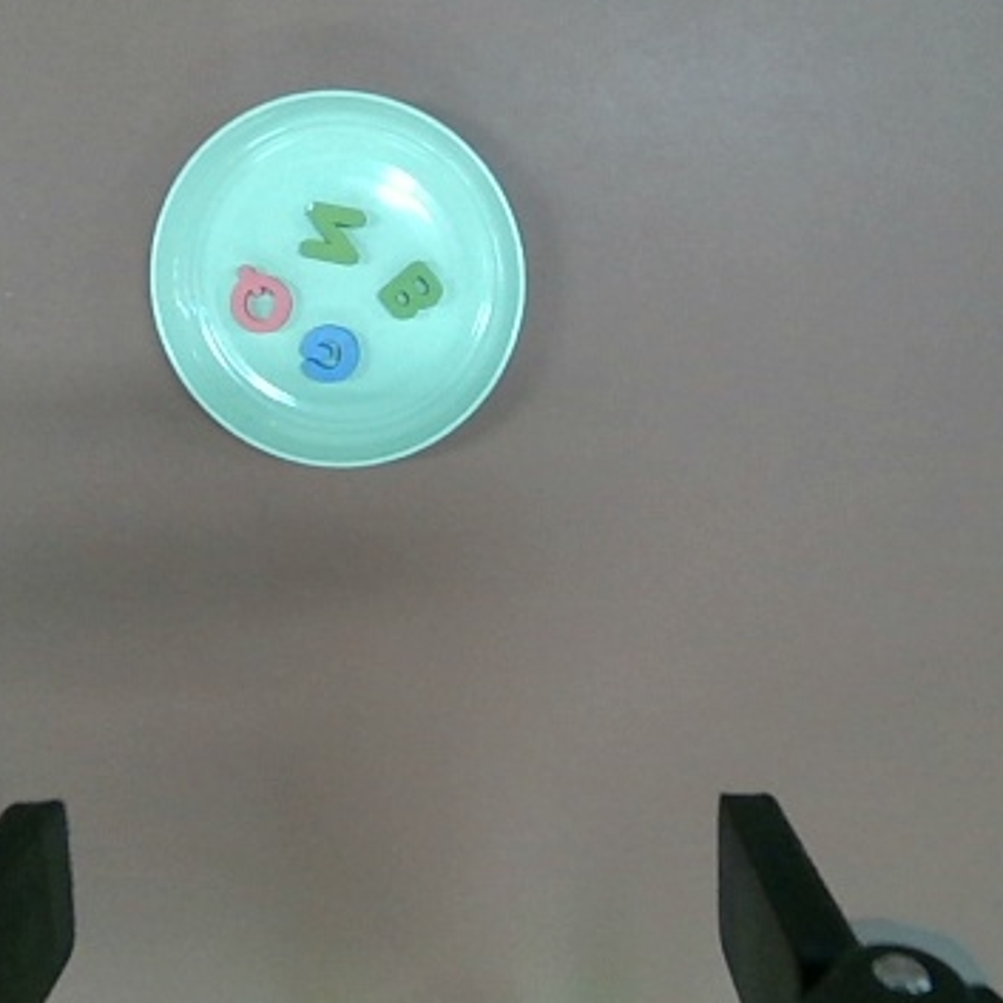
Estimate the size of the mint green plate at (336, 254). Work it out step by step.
Physical size ≈ 19.7 cm
Opposite edges: (338, 92), (338, 464)
Size in the image = 464 − 92 = 372 px
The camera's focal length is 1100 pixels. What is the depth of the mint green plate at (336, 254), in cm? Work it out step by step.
Depth = focal length × physical size ÷ size in the image = 1100 × 19.7 ÷ 372 = 58.3 cm
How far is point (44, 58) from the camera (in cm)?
58.8
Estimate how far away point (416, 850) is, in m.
0.67
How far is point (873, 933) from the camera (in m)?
0.67
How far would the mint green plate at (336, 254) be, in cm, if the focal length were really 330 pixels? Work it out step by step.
Depth = focal length × physical size ÷ size in the image = 330 × 19.7 ÷ 372 = 17.5 cm
